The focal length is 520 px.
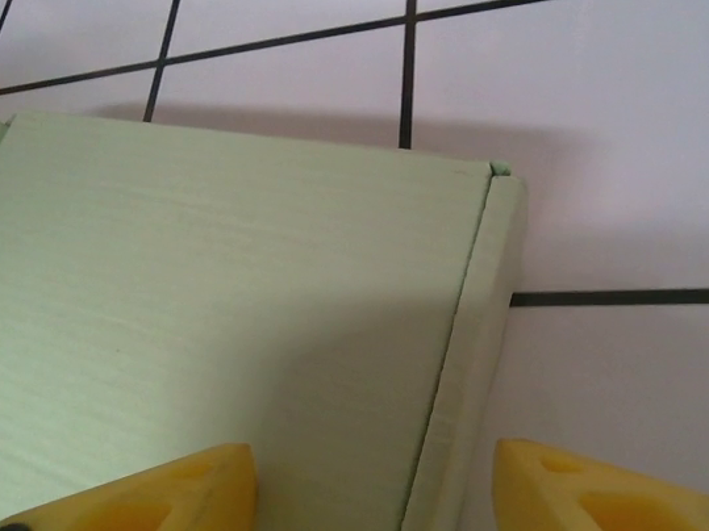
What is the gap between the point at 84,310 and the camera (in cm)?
12.2

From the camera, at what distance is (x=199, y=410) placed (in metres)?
0.105

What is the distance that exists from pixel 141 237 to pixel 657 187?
0.428 ft

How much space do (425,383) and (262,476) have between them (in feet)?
0.117

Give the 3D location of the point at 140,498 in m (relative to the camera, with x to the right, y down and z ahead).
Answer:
(-0.030, 0.032, 0.071)

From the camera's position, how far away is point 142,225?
0.127m

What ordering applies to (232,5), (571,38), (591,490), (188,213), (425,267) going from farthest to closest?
(232,5), (571,38), (188,213), (425,267), (591,490)

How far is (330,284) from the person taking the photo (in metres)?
0.108

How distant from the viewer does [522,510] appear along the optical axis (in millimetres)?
76

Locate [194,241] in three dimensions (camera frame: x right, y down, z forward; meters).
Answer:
(-0.037, -0.006, 0.121)

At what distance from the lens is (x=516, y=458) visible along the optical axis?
0.080 m

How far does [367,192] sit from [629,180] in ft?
0.240

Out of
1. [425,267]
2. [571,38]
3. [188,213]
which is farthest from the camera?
[571,38]

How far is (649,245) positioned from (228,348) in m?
0.105

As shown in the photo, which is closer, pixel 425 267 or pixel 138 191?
pixel 425 267

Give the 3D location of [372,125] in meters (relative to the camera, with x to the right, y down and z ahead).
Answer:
(0.006, -0.044, 0.166)

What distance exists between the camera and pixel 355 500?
0.091 metres

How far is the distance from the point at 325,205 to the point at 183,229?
0.035 metres

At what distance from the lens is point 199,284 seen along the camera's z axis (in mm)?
117

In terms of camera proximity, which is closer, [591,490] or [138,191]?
[591,490]

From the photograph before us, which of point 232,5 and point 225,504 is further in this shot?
point 232,5

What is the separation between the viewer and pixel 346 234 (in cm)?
11.2

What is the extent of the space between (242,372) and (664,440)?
94mm
